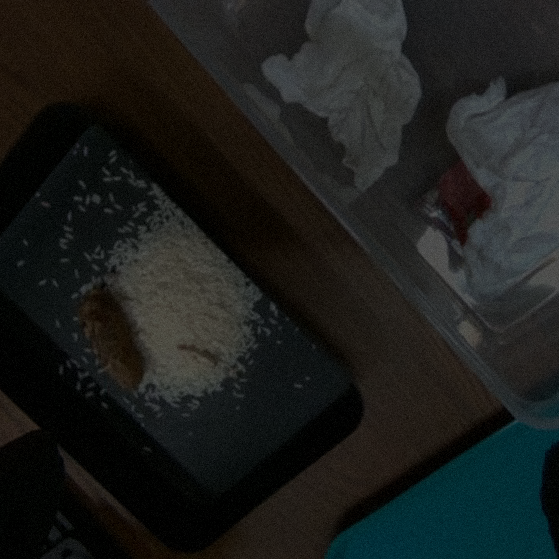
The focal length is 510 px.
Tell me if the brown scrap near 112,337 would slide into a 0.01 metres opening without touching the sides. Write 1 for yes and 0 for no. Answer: 0
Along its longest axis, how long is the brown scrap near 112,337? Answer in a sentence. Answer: The physical length of the brown scrap near 112,337 comes to roughly 0.073 metres.
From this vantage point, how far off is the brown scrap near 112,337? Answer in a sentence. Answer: The brown scrap near 112,337 lies at roughly 0.344 metres from the camera.
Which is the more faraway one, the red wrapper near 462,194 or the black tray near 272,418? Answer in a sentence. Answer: Of the red wrapper near 462,194 and the black tray near 272,418, the one sitting further away is the black tray.
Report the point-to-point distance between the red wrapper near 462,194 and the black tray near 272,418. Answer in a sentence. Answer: The distance of the red wrapper near 462,194 from the black tray near 272,418 is about 0.202 metres.
